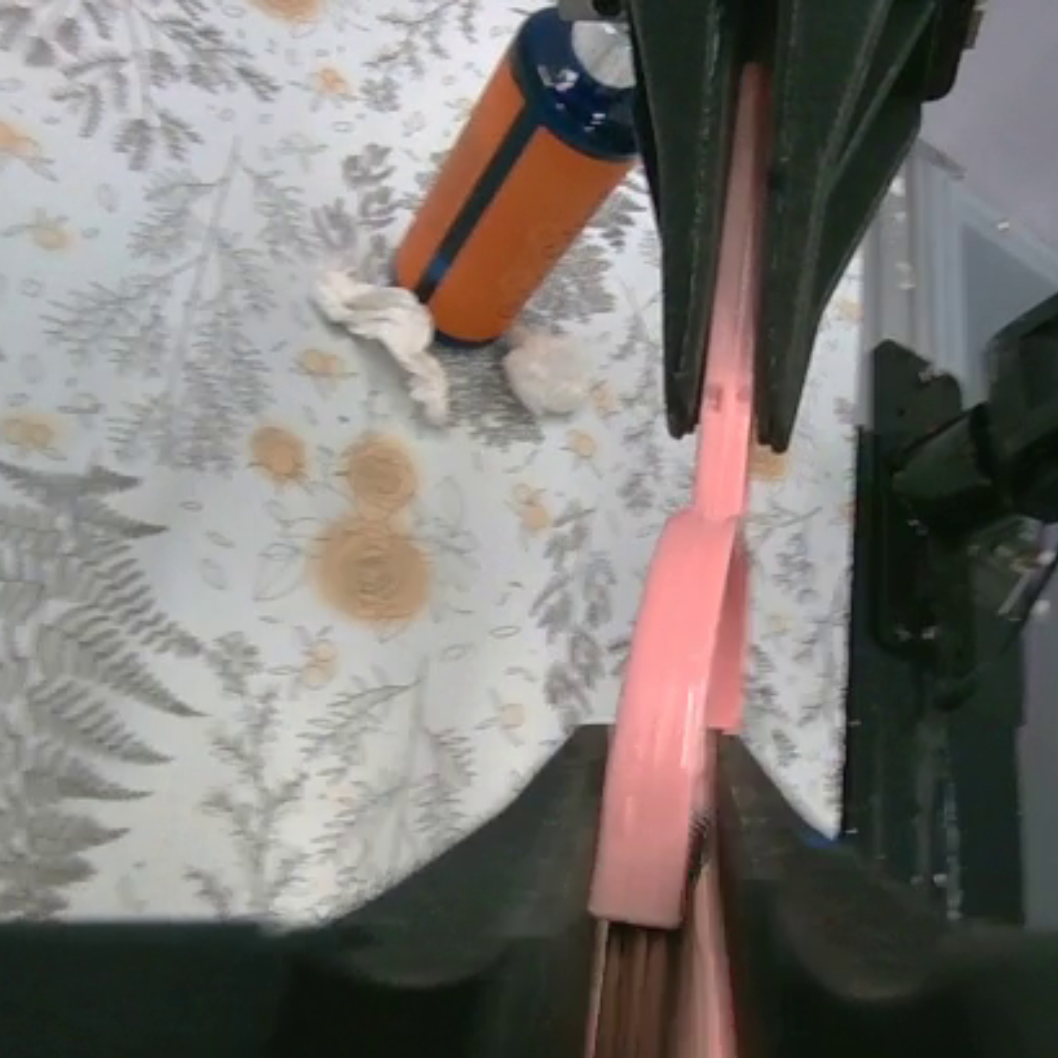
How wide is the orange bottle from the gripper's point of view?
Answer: Around 5.2 cm.
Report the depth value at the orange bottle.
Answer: Around 36.0 cm.
